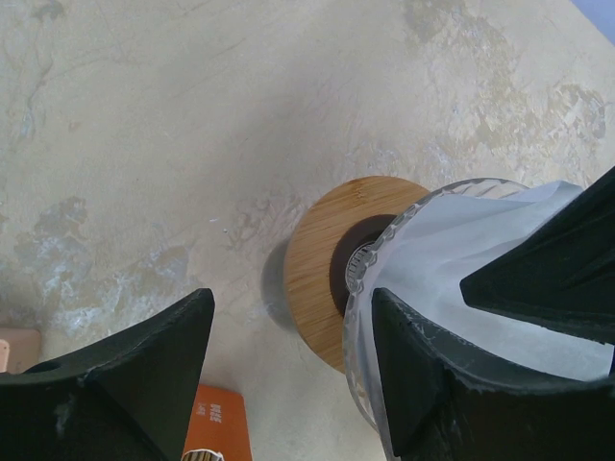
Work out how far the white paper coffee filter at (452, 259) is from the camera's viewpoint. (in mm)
168 millimeters
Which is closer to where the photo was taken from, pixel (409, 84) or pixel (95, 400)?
Pixel (95, 400)
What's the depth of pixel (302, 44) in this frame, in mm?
339 millimeters
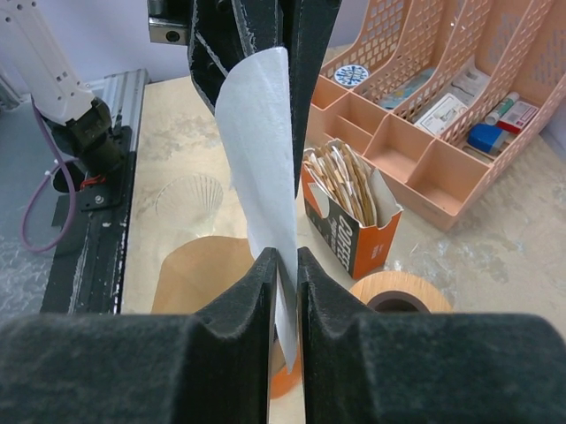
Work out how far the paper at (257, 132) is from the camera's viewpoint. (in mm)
129 millimeters
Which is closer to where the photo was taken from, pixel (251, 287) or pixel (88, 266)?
Pixel (251, 287)
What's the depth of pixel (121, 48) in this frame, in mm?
758 millimeters
